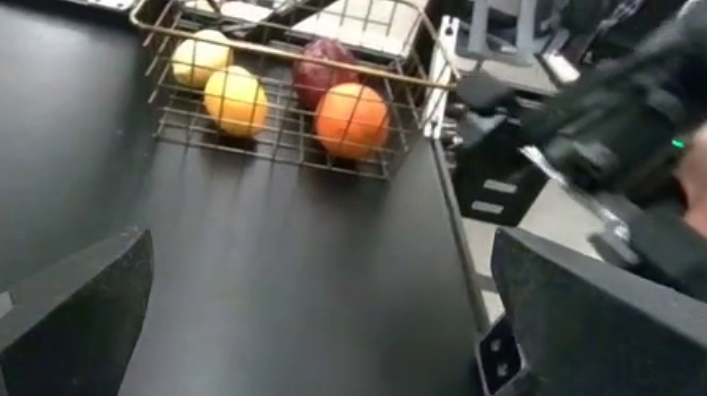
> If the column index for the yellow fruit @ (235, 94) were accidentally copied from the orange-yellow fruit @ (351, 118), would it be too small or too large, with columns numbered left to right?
too large
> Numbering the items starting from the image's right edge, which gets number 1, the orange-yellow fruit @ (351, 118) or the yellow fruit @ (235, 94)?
the orange-yellow fruit
